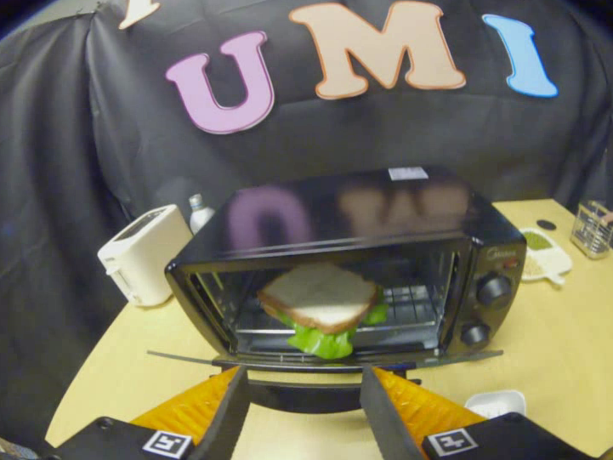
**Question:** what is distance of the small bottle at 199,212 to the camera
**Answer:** Depth: 0.491 meters.

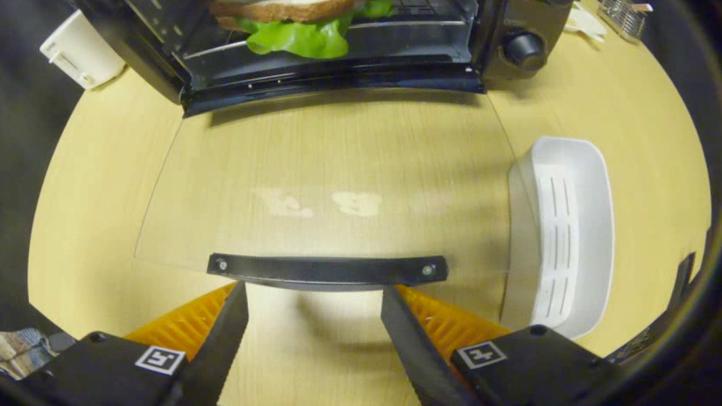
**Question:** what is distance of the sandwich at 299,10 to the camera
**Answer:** Depth: 0.131 meters.

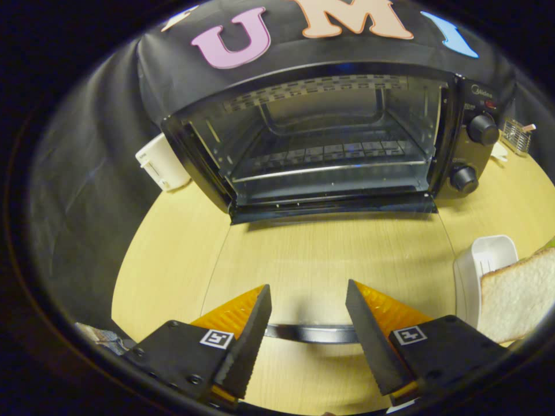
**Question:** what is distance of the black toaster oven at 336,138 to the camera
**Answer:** Depth: 0.284 meters.

